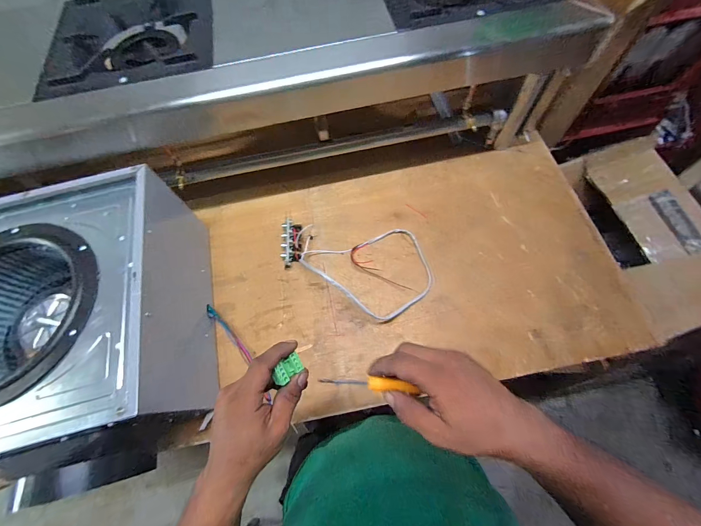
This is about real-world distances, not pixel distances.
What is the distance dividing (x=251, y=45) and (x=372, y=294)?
511mm

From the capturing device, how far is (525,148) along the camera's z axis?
30.33 inches

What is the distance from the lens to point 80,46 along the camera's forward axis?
0.55 meters

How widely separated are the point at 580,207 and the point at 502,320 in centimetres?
34.6

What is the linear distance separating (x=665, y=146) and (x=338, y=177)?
1447mm

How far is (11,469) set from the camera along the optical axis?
370 millimetres

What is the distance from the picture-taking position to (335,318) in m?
0.62

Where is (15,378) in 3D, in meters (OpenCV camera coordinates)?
(-0.459, 0.159, 0.413)

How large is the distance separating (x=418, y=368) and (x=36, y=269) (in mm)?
716

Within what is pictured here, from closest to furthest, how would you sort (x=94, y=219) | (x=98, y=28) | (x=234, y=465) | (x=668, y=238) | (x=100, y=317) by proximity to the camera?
(x=234, y=465) → (x=100, y=317) → (x=94, y=219) → (x=98, y=28) → (x=668, y=238)

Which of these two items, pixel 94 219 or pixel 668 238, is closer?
pixel 94 219

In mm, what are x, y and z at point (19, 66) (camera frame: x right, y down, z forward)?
(-770, -456, 701)

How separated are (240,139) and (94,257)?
0.37m

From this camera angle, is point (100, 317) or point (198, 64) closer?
point (100, 317)

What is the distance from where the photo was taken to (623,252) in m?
0.98

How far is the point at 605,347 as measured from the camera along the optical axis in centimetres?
56.4

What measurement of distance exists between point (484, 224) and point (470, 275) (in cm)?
13.4

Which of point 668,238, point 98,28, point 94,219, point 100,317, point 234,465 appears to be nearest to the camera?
point 234,465

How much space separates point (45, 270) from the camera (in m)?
0.57

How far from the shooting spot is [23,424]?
15.03 inches

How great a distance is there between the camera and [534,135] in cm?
77.3

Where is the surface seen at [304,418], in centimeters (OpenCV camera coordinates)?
(-8.2, 27.7, 53.5)

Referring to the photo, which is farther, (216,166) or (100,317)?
(216,166)
